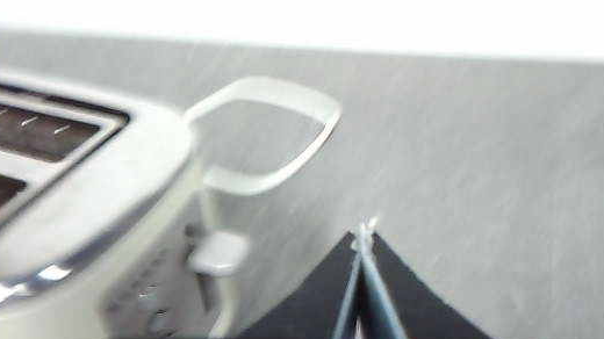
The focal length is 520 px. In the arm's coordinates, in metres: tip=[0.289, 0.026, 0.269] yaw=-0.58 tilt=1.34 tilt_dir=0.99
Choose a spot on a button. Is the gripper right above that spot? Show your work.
Button: at (220, 252)
Spot straight below the gripper: below the image
Error right in the image ~ -0.083 m
Error up in the image ~ 0.113 m
Image right, in the arm's axes = (cos(yaw), sin(yaw)) = (cos(-0.58), sin(-0.58)) = (0.836, -0.548)
Image up, in the arm's axes = (-sin(yaw), cos(yaw)) = (0.548, 0.836)
Move = error right * image right + error up * image up = -0.083 * (0.836, -0.548) + 0.113 * (0.548, 0.836) = (-0.007, 0.140) m
New position = tip + move = (0.289, 0.026) + (-0.007, 0.140) = (0.282, 0.166) m
Length of the move = sqrt((-0.007)**2 + 0.140**2) = 0.140 m
Lined up (within 0.02 m)? 0.140 >= 0.02, so no
